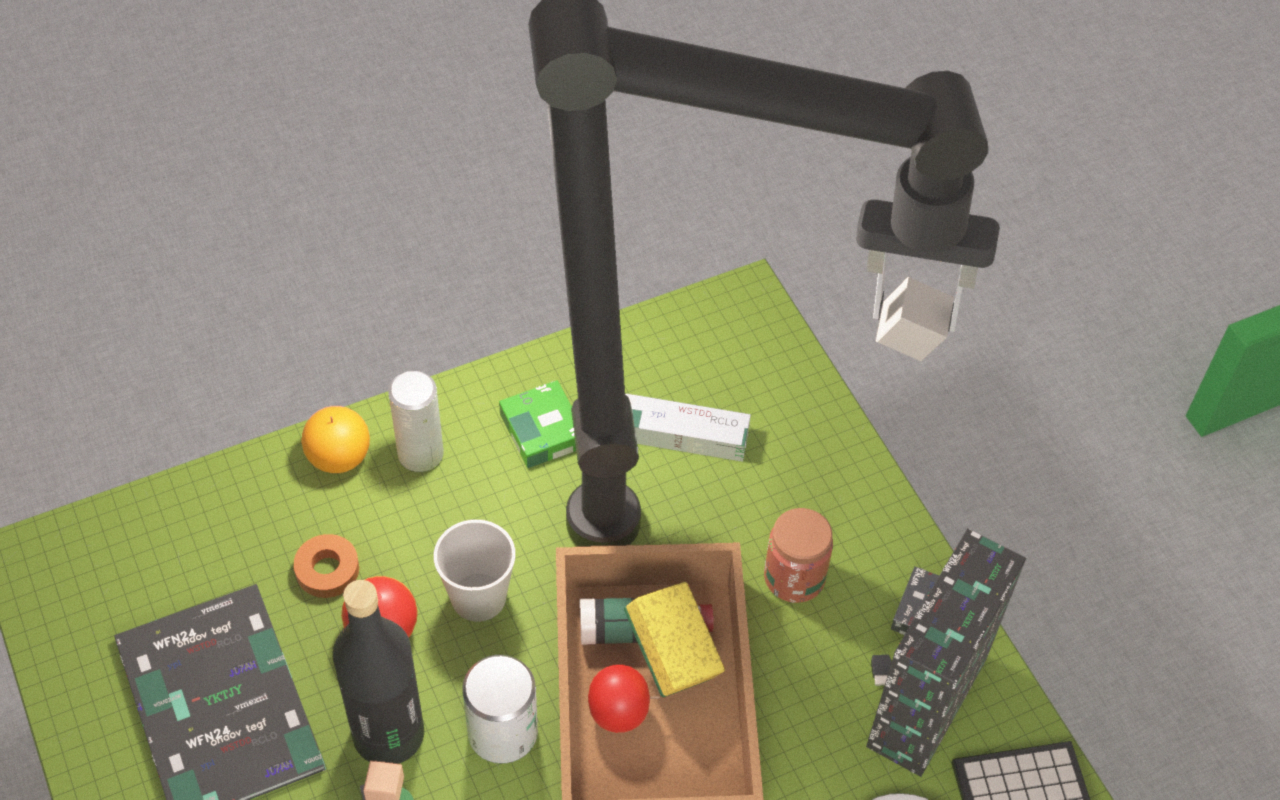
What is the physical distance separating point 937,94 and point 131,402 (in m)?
1.802

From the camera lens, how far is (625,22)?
3.525 metres

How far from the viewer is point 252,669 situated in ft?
6.435

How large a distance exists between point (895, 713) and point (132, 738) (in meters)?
0.795

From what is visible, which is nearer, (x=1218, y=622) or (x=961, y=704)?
(x=961, y=704)

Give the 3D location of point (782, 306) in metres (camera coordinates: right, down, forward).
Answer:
(0.177, -0.116, 2.275)

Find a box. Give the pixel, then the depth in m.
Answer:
[913, 598], 2.017 m

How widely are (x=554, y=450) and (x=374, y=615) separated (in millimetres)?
466

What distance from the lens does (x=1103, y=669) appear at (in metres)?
2.758

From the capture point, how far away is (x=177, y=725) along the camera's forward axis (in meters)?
1.922

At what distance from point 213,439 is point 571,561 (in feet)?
3.763

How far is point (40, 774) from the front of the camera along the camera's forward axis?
103.13 inches

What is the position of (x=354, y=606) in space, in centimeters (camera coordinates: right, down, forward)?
(-26.2, 18.9, 168.2)

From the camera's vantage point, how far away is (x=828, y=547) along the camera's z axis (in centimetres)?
196.6

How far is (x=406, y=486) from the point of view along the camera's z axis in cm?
211.1

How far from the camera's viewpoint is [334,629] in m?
2.004

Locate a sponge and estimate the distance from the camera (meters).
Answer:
[674,639], 1.916 meters

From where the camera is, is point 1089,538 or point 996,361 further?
point 996,361

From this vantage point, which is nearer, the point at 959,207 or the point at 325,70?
the point at 959,207
